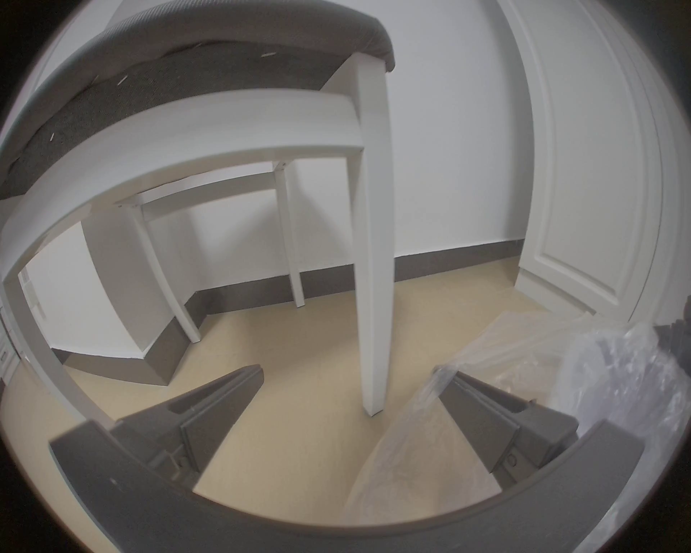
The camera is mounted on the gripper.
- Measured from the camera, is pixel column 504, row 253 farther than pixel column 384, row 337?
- yes
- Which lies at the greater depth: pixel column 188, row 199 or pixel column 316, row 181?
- pixel column 316, row 181
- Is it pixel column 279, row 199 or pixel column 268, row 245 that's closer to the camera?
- pixel column 279, row 199
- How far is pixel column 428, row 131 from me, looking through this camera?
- 0.450 m
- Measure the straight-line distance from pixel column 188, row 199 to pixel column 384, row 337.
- 0.451 m
